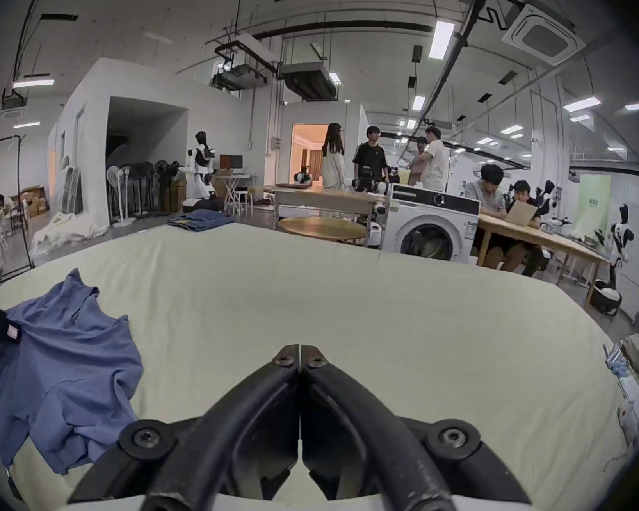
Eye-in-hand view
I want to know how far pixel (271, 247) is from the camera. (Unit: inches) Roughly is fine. 31 inches.
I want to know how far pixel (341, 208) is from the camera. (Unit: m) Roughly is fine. 1.51 meters.
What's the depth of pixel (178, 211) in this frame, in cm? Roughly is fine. 400 centimeters.
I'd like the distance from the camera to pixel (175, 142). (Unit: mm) 3871 millimeters.
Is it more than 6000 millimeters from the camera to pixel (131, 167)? No.
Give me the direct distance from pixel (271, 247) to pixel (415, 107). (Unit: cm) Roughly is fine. 746 centimeters.
